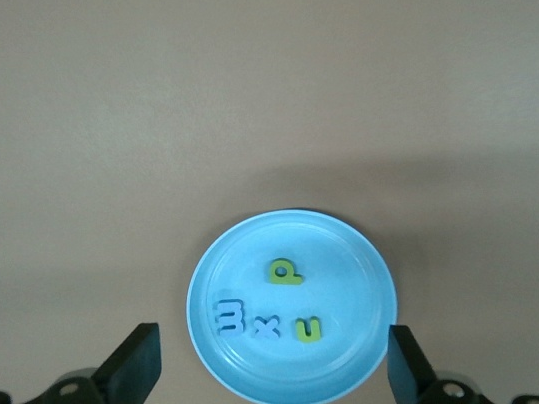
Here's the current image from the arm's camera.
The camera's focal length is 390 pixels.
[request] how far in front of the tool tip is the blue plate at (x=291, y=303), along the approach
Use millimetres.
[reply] 221 mm
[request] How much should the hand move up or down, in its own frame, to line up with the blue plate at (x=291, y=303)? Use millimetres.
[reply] 61 mm down
